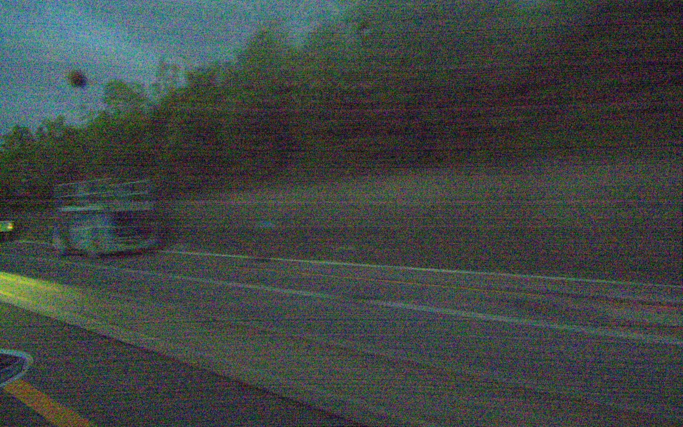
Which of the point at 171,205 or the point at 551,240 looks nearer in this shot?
the point at 551,240

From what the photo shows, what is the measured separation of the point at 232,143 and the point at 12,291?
11.5m

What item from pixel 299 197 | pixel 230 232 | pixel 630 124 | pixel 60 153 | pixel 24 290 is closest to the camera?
pixel 24 290

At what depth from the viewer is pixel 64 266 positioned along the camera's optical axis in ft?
38.4

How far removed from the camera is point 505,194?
29.2ft

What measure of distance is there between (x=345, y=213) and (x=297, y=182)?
165 inches

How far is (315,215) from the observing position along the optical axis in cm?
1206

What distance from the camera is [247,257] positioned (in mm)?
13041

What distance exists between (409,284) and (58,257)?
14.9m

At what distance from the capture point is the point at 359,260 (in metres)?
10.8

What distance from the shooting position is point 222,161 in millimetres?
18376

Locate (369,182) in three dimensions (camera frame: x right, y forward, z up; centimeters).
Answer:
(87, 1087, 114)

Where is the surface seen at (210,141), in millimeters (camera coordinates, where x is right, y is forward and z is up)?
(-7895, 20935, 4555)

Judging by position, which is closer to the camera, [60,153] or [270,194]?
[270,194]

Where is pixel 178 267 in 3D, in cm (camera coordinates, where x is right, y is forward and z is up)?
(-527, 1126, -148)

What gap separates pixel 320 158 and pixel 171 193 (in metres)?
7.91

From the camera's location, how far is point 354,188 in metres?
11.2

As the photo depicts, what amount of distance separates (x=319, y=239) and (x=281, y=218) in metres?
1.92

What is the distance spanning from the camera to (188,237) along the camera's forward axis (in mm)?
15583

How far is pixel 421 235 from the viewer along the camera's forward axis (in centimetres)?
998

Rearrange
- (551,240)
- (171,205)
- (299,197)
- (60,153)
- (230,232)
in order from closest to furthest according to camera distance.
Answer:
(551,240) < (299,197) < (230,232) < (171,205) < (60,153)

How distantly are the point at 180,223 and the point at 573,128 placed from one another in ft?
52.9

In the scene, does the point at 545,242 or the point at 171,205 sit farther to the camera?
the point at 171,205
